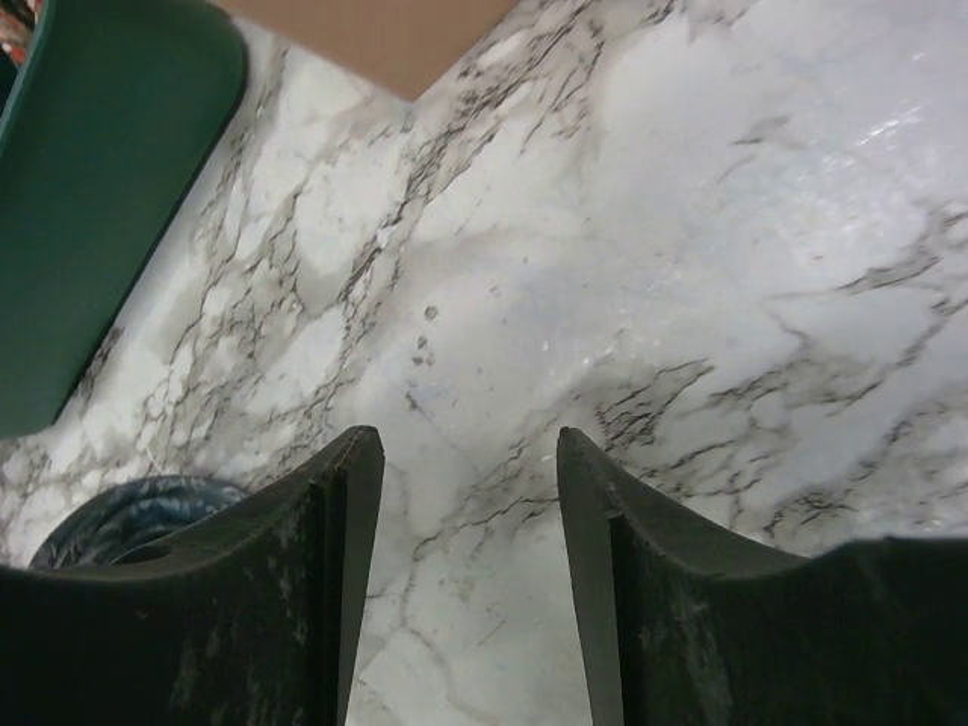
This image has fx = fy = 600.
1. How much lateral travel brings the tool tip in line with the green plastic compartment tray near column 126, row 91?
From here, 13.3 centimetres to the left.
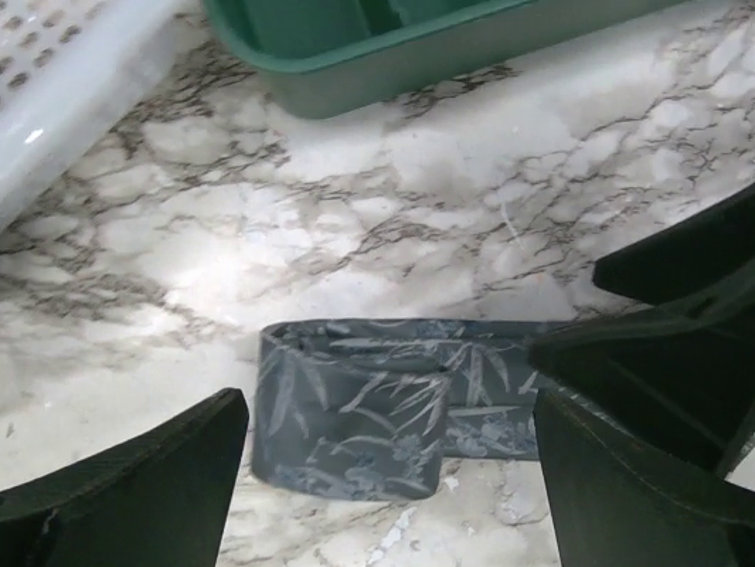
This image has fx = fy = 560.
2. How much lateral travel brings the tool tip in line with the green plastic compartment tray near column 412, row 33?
From here, 0.6 centimetres to the right.
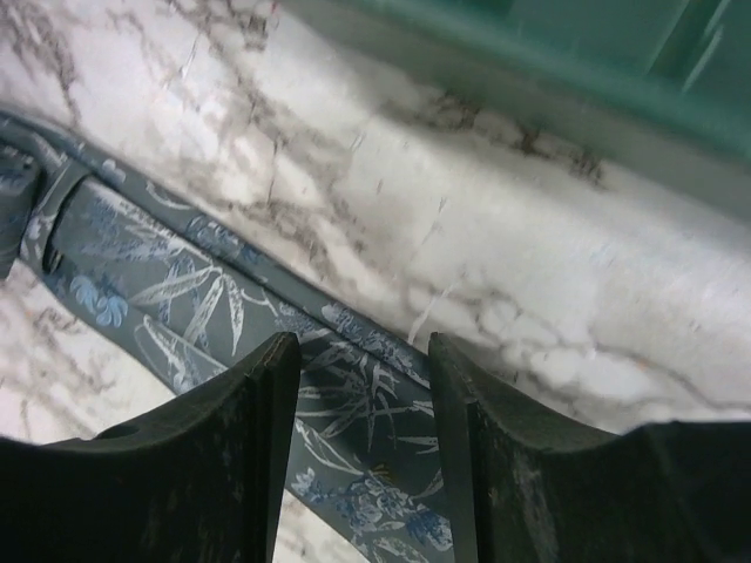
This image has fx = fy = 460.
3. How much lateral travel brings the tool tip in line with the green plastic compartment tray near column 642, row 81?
From here, 3.8 centimetres to the right.
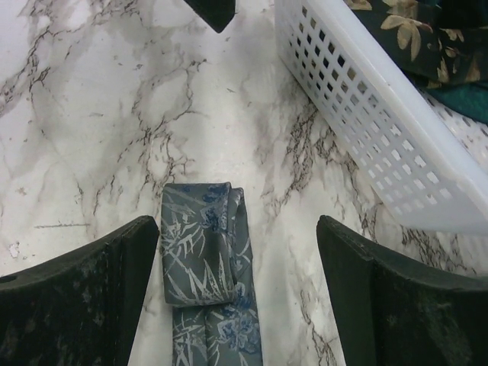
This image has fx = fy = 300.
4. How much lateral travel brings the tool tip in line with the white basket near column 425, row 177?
From here, 9.9 centimetres to the right.
